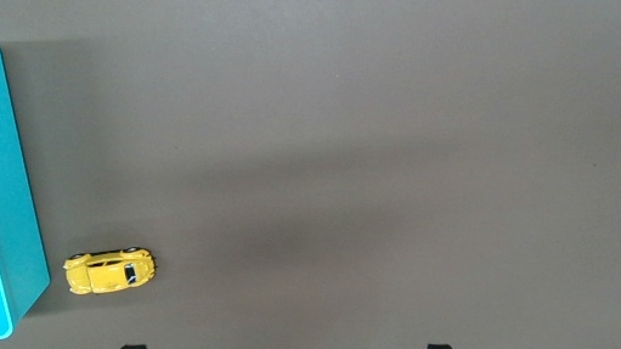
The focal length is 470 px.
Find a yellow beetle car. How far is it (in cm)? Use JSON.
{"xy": [111, 271], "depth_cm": 50.6}
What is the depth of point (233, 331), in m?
0.56
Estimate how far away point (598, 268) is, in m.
0.56
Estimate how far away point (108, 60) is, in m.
0.46
